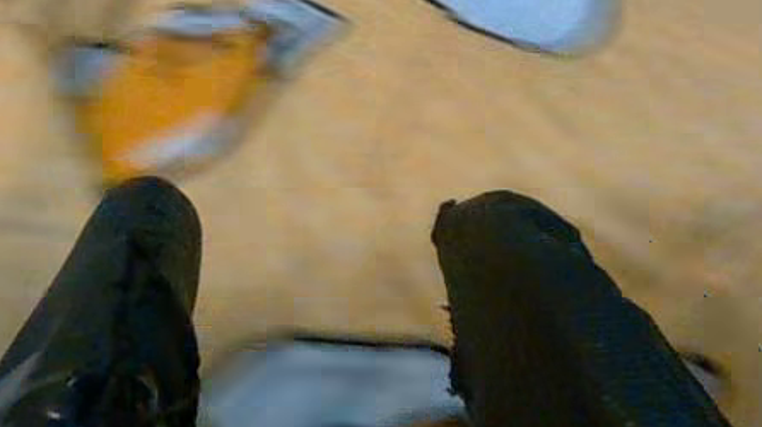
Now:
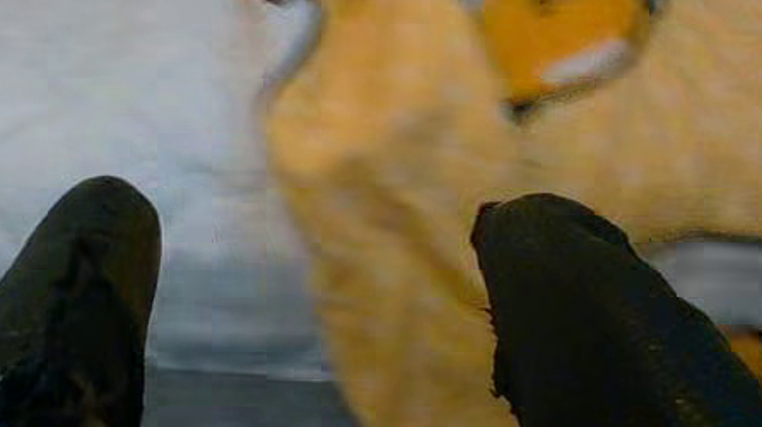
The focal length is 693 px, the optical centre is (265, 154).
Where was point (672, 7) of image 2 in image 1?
[300, 73]
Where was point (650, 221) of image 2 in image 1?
[234, 327]
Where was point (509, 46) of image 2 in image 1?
[118, 121]
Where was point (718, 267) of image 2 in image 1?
[310, 369]
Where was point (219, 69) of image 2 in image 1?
out of view
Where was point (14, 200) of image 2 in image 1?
out of view
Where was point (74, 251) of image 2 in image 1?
on the gripper
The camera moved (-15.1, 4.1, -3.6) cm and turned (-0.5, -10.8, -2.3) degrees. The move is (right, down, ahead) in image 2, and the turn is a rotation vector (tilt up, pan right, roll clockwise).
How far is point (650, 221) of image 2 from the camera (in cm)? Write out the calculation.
In image 1: (234, 327)
Lens distortion: small
With the camera's turn undone = (234, 327) rotated by (0.5, 10.8, 2.3) degrees = (358, 323)
Parallax in x = 358 - 650 = -292 px
Pixels from centre = 358 - 265 = 93 px
Depth = (focal length * move right - pixels from centre * move ahead) / parallax = (693 * (-15.1) - 93 * (-3.6)) / (-292) = (-10464.3 - (-334.8)) / (-292) = -10129.5 / (-292) = 34.7 cm
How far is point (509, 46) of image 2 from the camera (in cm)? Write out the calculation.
In image 1: (118, 121)
Lens distortion: small
With the camera's turn undone = (118, 121) rotated by (0.5, 10.8, 2.3) degrees = (252, 113)
Parallax in x = 252 - 509 = -257 px
Pixels from centre = 252 - 265 = -13 px
Depth = (focal length * move right - pixels from centre * move ahead) / parallax = (693 * (-15.1) - (-13) * (-3.6)) / (-257) = (-10464.3 - 46.8) / (-257) = -10511.1 / (-257) = 40.9 cm
